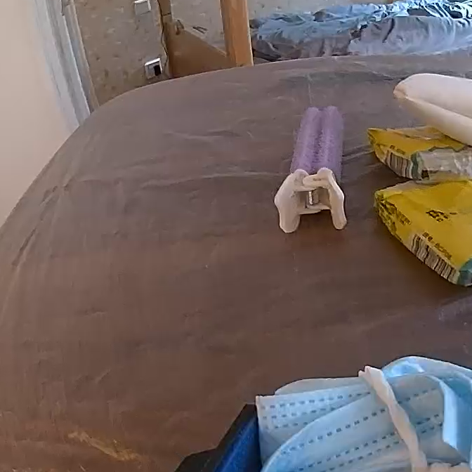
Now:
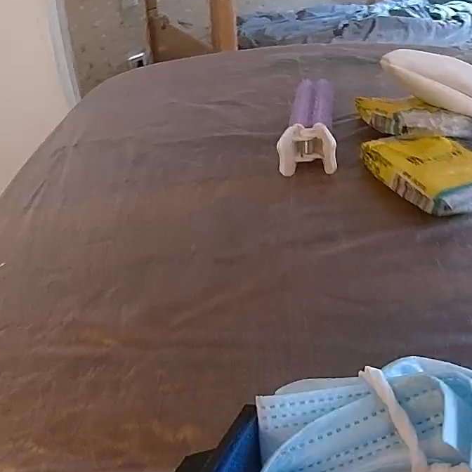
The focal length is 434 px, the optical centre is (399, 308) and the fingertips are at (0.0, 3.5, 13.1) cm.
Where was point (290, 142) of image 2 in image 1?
[291, 193]
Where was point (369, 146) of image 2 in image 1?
[384, 195]
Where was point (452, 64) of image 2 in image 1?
out of view
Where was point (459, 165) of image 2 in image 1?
out of view
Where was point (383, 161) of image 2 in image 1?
[400, 216]
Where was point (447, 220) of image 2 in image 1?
out of view
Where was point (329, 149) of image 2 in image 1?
[336, 201]
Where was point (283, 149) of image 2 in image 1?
[283, 202]
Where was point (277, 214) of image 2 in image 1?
[280, 284]
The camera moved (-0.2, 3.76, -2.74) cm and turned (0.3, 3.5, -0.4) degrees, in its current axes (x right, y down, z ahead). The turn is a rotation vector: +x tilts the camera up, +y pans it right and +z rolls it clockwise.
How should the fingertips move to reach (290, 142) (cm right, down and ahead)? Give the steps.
Same point in image 1: (291, 193)
Lens distortion: too large to triangulate
Depth by eye ≈ 21.6 cm
Right of the camera ≈ -5.9 cm
Down from the camera ≈ -9.0 cm
Offset = (right, down, depth) − fingertips = (-5.9, -9.0, 21.6) − (0.0, 3.5, 13.1) = (-5.9, -12.5, 8.5) cm
Is that point where the fingertips would close? no
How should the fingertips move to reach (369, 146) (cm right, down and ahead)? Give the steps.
Same point in image 1: (384, 195)
Lens distortion: too large to triangulate
Depth by eye ≈ 22.8 cm
Right of the camera ≈ -1.7 cm
Down from the camera ≈ -9.0 cm
Offset = (right, down, depth) − fingertips = (-1.7, -9.0, 22.8) − (0.0, 3.5, 13.1) = (-1.7, -12.5, 9.7) cm
Is that point where the fingertips would close? no
